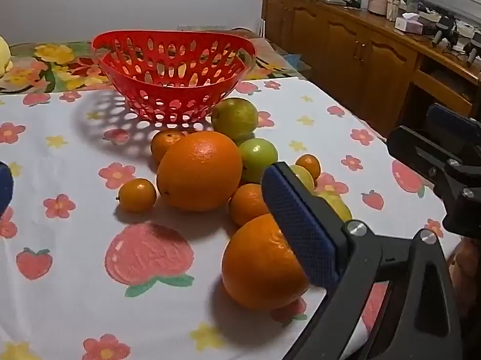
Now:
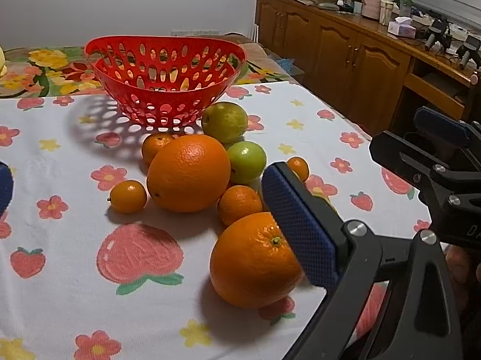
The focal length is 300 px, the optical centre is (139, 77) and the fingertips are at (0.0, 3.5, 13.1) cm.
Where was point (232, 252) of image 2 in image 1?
[245, 253]
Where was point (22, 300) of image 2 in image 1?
[28, 302]
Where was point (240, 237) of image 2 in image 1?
[254, 238]
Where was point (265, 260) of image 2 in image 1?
[280, 261]
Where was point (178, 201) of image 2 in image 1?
[189, 200]
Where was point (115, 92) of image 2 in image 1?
[123, 87]
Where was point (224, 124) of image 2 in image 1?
[235, 120]
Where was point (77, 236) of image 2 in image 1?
[84, 236]
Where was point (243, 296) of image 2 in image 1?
[256, 298]
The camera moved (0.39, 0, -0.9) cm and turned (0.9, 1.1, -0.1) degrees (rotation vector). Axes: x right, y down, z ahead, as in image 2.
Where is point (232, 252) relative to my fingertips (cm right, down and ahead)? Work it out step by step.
Match in image 1: (245, 253)
Lens distortion: too large to triangulate
Depth ≈ 17.3 cm
Right of the camera ≈ 6.4 cm
Down from the camera ≈ 12.0 cm
Offset = (right, down, depth) − fingertips = (6.4, 12.0, 17.3) − (0.0, 3.5, 13.1) = (6.4, 8.5, 4.2) cm
Would closing now pinch that exact spot? no
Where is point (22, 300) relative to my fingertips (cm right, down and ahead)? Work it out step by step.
Match in image 1: (28, 302)
Lens distortion: significant, but it mostly cancels in the depth
With the camera's turn undone = (28, 302) rotated by (-0.9, -1.1, 0.1) degrees = (20, 311)
Parallax in y = 311 − 300 = 11 px
Pixels from centre = 311 − 77 = 234 px
Depth = (focal length × move down − pixels from centre × move ahead) / parallax = (300 × 0 − 234 × (-0.9)) / 11 = (0 − (-210.6)) / 11 = 210.6 / 11 = 19.1 cm
Right of the camera ≈ -10.1 cm
Down from the camera ≈ 19.3 cm
Offset = (right, down, depth) − fingertips = (-10.1, 19.3, 19.1) − (0.0, 3.5, 13.1) = (-10.1, 15.8, 6.0) cm
Would closing now pinch that exact spot? no
